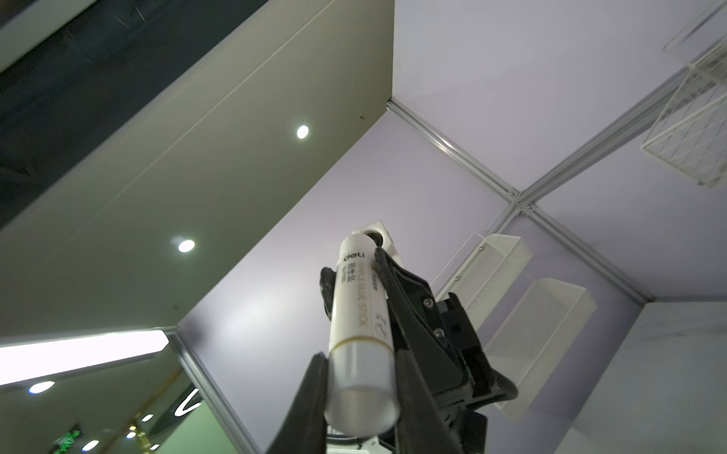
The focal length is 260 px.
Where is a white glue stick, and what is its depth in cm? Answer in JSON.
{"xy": [362, 405], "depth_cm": 7.5}
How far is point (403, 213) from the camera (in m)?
0.855
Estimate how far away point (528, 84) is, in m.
0.543
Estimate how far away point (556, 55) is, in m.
0.468
